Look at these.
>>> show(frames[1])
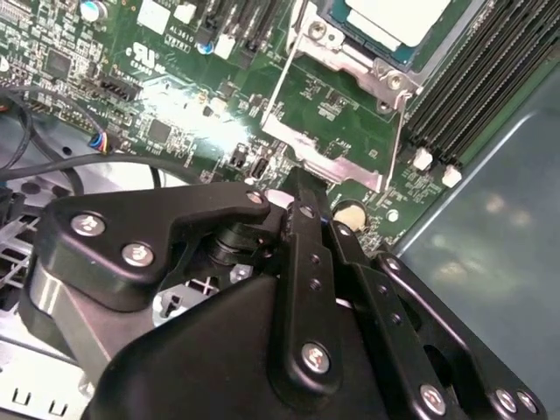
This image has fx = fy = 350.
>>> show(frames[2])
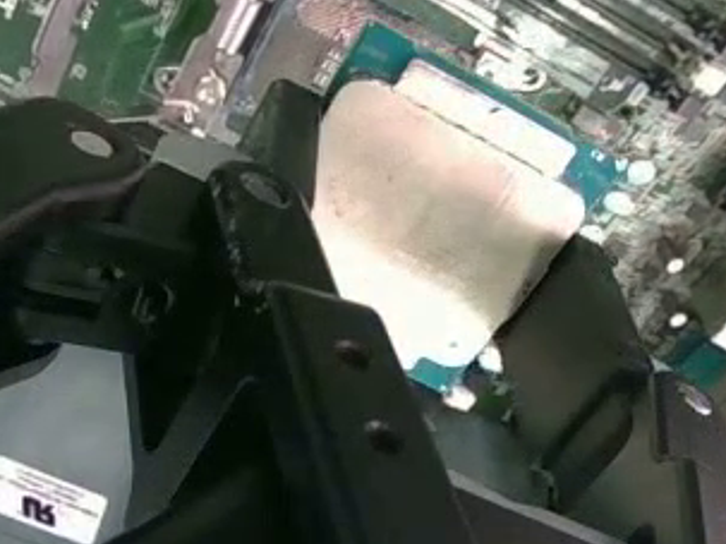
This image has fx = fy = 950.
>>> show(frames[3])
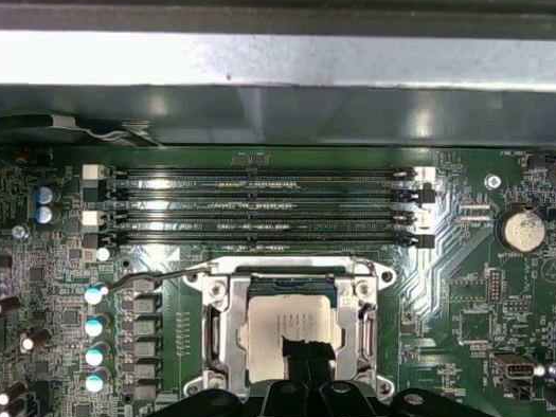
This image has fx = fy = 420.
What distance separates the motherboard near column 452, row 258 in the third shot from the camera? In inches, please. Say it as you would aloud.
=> eight inches
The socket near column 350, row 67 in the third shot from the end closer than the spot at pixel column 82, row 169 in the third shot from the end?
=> yes
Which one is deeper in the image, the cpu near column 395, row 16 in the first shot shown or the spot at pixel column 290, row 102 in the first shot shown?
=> the spot at pixel column 290, row 102 in the first shot shown
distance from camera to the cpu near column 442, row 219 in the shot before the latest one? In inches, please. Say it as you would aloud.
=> six inches
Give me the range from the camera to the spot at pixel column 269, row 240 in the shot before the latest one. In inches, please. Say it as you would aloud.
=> four inches
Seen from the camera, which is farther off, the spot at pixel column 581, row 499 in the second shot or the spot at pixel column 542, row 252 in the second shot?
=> the spot at pixel column 542, row 252 in the second shot
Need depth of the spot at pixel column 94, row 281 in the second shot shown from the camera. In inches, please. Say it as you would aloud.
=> four inches
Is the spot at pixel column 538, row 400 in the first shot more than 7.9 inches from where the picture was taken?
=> no
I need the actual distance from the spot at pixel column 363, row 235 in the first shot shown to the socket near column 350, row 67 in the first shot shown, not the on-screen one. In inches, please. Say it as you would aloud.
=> four inches
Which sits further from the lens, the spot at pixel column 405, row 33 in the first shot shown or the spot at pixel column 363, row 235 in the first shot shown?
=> the spot at pixel column 363, row 235 in the first shot shown
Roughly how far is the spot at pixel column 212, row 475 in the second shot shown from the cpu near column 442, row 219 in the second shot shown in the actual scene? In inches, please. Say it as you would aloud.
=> three inches
